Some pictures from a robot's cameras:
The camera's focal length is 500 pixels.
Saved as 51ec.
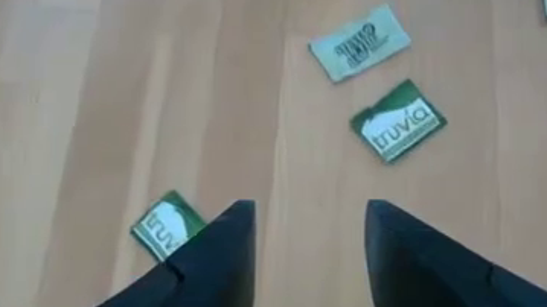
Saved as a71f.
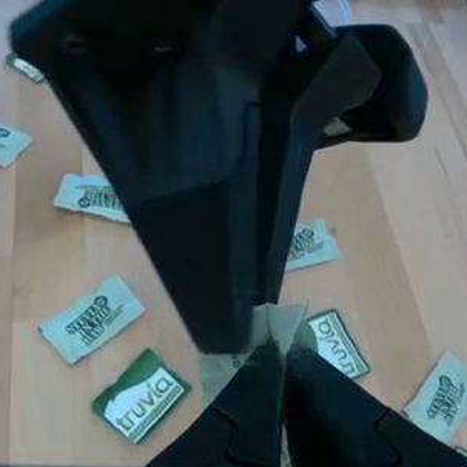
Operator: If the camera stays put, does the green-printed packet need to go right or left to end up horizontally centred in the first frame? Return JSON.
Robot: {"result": "left"}
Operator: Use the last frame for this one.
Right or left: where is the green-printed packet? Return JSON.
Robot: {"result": "left"}
